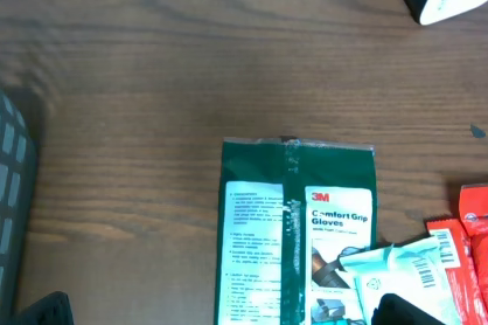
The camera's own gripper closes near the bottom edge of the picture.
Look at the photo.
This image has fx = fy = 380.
### Could you tell me how far to the left or right the green packet near x=299, y=199 is from the fingers, in cm?
right 6.9

### How far apart are the jaw tips and the red packet near x=446, y=228, in cm? Leave out the unit.
29.6

### Robot self-check: advance 10 centimetres in gripper direction; still short of the green packet near x=299, y=199?
yes

